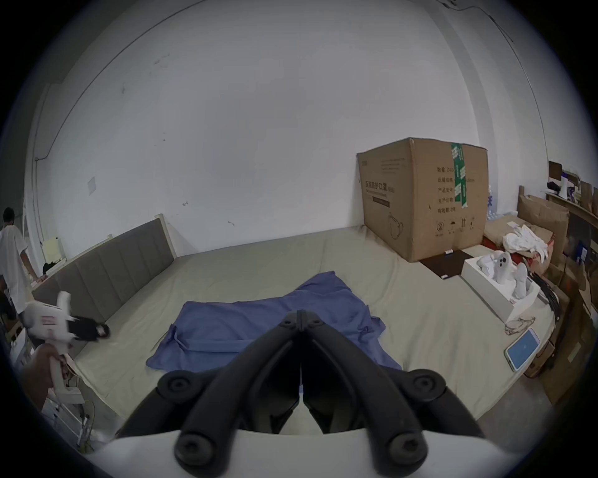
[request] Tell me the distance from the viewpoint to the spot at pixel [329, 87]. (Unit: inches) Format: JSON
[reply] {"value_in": 34.7}
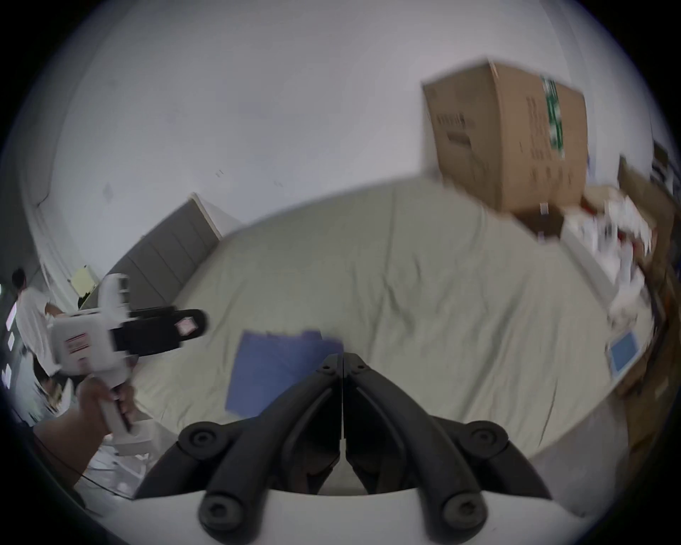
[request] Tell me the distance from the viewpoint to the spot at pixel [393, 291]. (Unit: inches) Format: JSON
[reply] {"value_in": 17.5}
